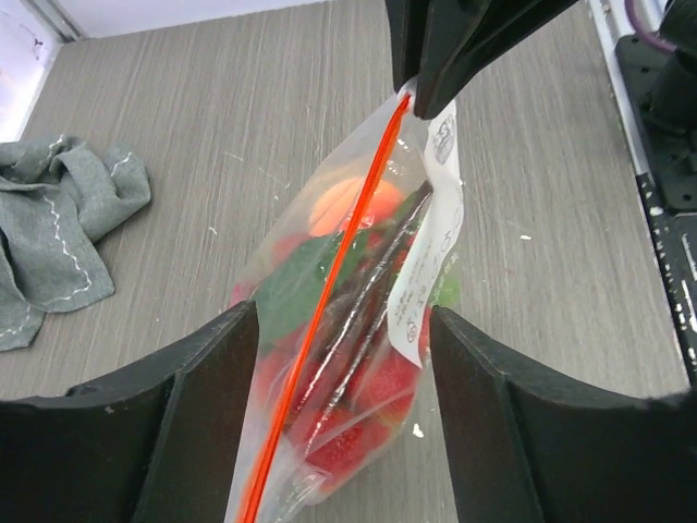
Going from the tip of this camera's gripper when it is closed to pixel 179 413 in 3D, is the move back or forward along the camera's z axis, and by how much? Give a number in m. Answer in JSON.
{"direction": "back", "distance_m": 0.069}

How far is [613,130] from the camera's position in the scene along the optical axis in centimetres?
39.1

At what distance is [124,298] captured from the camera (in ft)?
1.385

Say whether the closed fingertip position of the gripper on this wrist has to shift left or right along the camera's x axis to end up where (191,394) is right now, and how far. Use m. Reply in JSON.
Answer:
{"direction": "left", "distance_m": 0.030}

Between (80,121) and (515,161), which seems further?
(80,121)

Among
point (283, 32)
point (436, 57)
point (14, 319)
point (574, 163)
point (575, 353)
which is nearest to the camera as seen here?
point (436, 57)

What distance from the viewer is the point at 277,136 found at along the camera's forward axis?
1.536ft

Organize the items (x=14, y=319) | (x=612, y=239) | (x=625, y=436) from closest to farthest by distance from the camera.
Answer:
(x=625, y=436)
(x=612, y=239)
(x=14, y=319)

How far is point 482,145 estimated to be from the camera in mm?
412

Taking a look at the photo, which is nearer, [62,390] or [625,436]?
[625,436]

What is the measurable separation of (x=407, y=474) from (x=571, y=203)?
0.864 ft

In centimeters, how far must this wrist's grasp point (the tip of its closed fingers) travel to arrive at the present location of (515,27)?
12.6

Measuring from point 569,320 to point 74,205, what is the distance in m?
0.486

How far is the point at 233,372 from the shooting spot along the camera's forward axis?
118 millimetres

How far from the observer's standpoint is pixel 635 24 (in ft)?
1.272

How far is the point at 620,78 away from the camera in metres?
0.413

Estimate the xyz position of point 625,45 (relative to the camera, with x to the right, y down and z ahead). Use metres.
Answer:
(0.272, -0.215, 0.415)

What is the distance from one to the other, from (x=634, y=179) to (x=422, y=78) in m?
0.298

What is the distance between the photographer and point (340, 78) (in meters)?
0.485

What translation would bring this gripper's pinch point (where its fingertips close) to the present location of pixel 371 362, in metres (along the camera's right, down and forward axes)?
(0.013, 0.030, 0.052)

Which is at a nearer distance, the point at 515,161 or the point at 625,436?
the point at 625,436

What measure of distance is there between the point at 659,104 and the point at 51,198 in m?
0.598

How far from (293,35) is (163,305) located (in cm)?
36.5

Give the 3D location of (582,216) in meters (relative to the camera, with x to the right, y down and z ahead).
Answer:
(0.200, -0.041, 0.364)

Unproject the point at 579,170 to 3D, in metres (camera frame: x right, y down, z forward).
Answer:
(0.208, -0.084, 0.382)

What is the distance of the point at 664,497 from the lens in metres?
0.045

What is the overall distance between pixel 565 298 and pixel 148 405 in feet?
1.117
